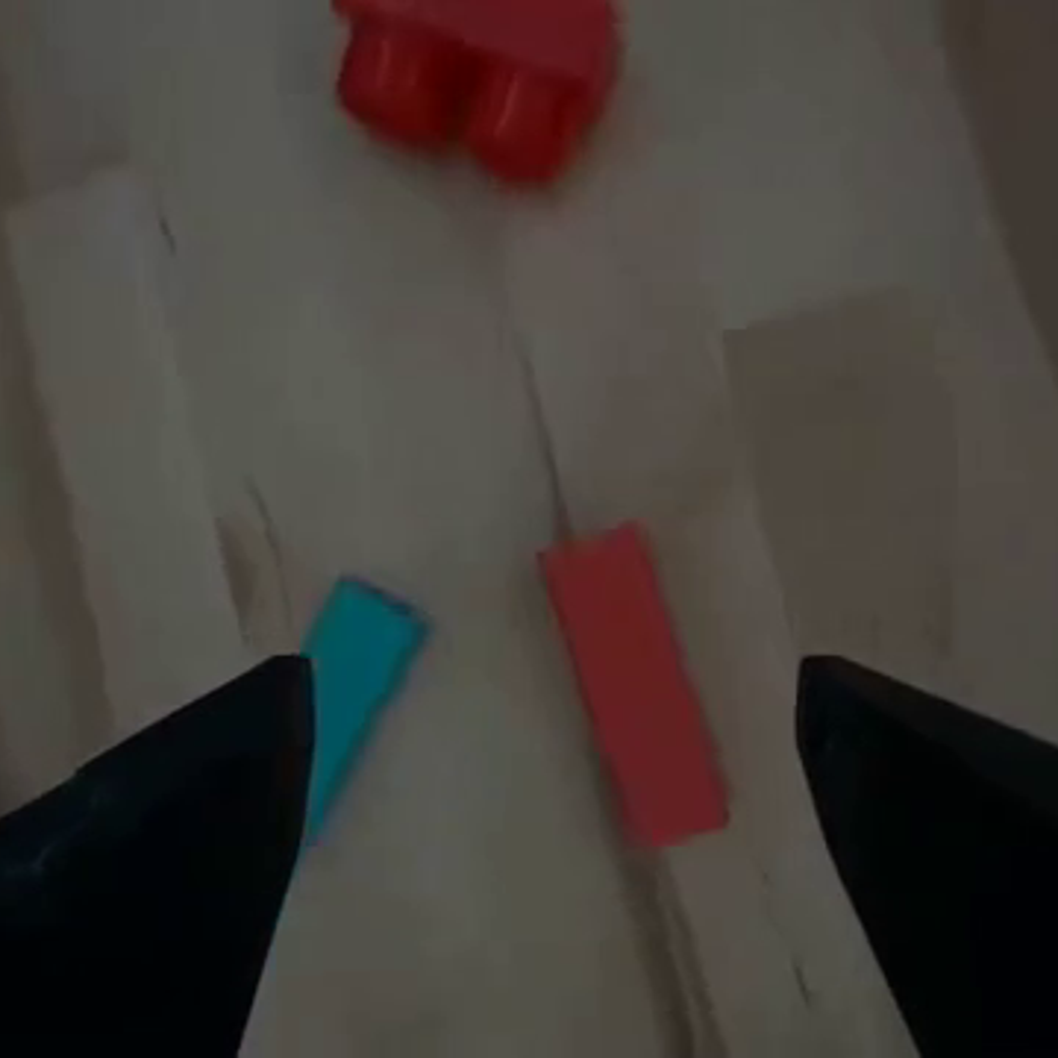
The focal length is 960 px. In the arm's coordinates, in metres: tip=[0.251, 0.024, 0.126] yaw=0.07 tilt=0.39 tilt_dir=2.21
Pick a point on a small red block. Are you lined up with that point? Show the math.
Small red block: at (598, 571)
Going straight down, the gripper lands at: (630, 595)
Offset right in the picture ≈ -0.008 m
Offset up in the picture ≈ 0.006 m
Picture right, in the arm's axes = (cos(yaw), sin(yaw)) = (cos(0.07), sin(0.07)) = (0.998, 0.070)
Picture up, in the arm's axes = (-sin(yaw), cos(yaw)) = (-0.070, 0.998)
Move = offset right × picture right + offset up × picture up = -0.008 × (0.998, 0.070) + 0.006 × (-0.070, 0.998) = (-0.008, 0.005) m
Target = tip + move = (0.251, 0.024) + (-0.008, 0.005) = (0.243, 0.029) m
Distance to move = √((-0.008)² + 0.005²) = 0.009 m
Lined up (within 0.02 m)? 0.009 < 0.02, so yes
